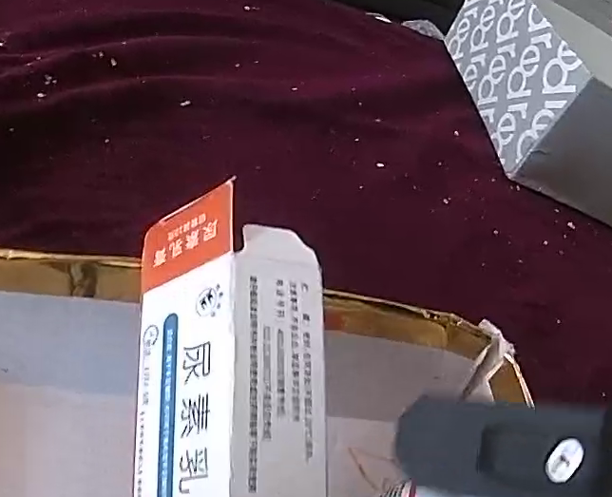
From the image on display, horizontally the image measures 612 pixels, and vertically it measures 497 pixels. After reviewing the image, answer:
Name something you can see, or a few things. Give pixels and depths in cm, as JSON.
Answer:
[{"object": "grey patterned box", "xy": [608, 135], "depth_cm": 32.2}]

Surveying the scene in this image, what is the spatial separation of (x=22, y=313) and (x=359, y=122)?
23.7 cm

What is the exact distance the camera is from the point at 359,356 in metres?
0.15

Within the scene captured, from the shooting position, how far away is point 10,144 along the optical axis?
20.3 centimetres

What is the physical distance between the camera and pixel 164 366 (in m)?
0.11

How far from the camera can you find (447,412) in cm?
8.9

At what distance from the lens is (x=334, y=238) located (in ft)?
0.77

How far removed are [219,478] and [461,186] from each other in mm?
262

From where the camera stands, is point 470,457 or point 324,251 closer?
point 470,457

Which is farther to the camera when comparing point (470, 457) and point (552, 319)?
point (552, 319)

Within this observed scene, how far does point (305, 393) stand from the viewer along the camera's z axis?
101 mm

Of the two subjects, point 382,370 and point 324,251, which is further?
point 324,251

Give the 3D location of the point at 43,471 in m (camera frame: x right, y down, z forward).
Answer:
(-0.061, 0.051, 0.119)

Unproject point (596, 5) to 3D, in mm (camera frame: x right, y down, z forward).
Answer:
(934, -824, 1587)

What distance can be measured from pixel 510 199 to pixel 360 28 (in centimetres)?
21.1

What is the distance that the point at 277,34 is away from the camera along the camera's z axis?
0.39 m

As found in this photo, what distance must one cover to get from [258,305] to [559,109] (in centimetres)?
28.7

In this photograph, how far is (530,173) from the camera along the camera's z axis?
0.35 m
